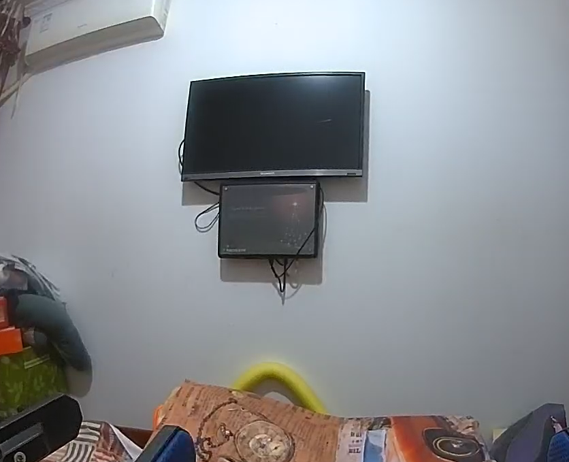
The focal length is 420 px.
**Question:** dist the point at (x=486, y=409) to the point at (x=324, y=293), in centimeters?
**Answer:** about 85.3 centimeters

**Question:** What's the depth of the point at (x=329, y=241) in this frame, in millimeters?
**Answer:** about 1653 millimeters

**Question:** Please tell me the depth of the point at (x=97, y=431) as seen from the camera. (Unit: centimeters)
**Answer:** about 110.1 centimeters

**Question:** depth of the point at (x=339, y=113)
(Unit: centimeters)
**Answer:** about 162.2 centimeters

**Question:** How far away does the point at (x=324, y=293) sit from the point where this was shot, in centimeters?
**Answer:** about 164.3 centimeters

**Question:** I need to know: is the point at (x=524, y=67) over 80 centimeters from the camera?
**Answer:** yes

